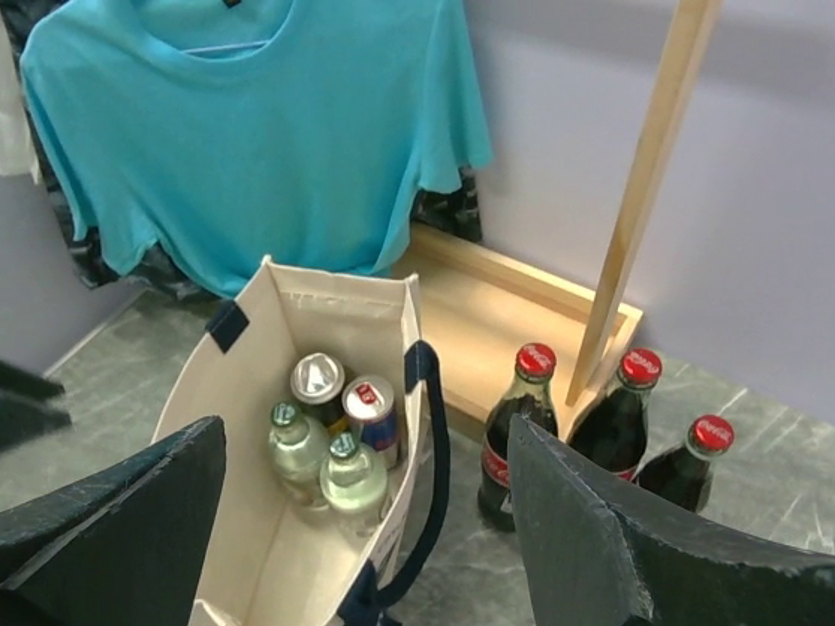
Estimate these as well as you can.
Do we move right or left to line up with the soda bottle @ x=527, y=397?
right
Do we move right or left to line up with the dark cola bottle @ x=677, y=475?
right
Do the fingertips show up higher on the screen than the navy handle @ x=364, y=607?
Yes
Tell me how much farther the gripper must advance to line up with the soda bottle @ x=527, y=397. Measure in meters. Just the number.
0.181
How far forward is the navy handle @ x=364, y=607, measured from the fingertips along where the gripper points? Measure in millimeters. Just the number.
35
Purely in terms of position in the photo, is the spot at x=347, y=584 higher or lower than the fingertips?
Lower
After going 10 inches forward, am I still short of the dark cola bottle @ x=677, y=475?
No
